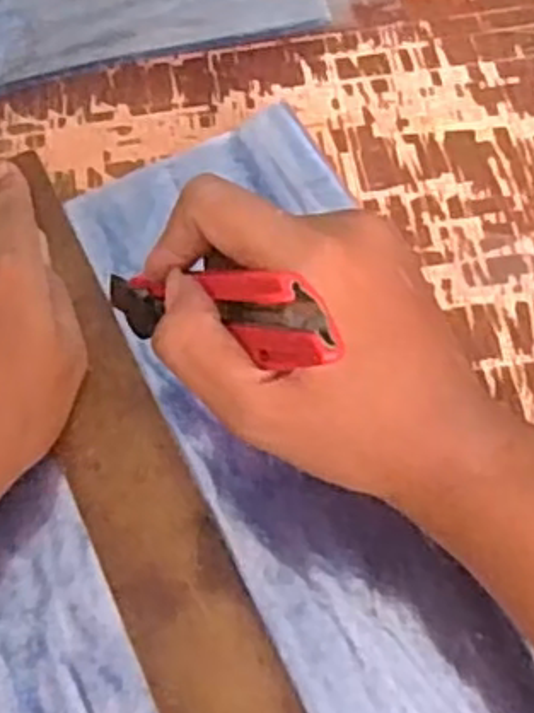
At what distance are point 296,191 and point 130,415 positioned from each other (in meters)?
0.136

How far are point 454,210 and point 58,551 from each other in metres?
0.247

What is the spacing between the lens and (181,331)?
0.326 m

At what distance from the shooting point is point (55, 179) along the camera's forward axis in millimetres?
492

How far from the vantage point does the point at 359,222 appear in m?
0.334

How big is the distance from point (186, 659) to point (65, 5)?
36.3 centimetres

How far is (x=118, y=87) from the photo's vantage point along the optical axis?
52.2cm

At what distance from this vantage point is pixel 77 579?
1.266ft

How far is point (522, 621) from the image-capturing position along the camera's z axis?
13.04 inches

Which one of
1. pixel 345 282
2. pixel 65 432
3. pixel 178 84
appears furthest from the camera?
pixel 178 84

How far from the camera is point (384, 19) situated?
542 millimetres

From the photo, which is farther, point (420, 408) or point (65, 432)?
point (65, 432)

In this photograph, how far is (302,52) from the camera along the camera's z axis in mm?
533

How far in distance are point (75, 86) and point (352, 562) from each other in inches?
11.82

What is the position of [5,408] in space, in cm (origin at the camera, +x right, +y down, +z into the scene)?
(-10.3, 2.0, 37.7)

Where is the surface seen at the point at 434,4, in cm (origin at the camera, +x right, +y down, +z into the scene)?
(9.7, -20.4, 54.7)

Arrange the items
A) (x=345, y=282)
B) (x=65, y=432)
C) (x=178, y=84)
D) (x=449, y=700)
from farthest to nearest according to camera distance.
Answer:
(x=178, y=84) → (x=65, y=432) → (x=449, y=700) → (x=345, y=282)

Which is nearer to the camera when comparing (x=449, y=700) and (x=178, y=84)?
(x=449, y=700)

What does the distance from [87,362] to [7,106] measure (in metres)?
0.185

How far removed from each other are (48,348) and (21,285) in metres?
0.029

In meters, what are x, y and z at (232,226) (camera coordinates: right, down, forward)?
(-0.012, -0.044, 0.321)

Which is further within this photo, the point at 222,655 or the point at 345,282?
the point at 222,655

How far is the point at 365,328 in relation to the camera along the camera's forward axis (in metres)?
0.320
